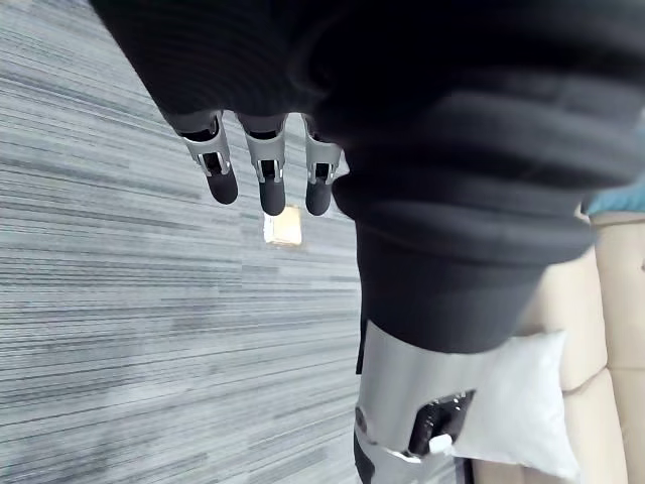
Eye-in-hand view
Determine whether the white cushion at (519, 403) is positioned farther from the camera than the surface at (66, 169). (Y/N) Y
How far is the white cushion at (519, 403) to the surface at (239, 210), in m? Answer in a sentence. In the real scene, the white cushion at (519, 403) and the surface at (239, 210) are separated by 0.899 meters, point to point.
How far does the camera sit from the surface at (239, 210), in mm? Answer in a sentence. The surface at (239, 210) sits 662 millimeters from the camera.
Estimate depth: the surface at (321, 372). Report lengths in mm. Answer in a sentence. The depth of the surface at (321, 372) is 761 millimeters.
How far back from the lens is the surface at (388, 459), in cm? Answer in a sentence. From the lens, the surface at (388, 459) is about 8.9 centimeters away.
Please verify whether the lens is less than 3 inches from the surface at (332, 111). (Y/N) Y
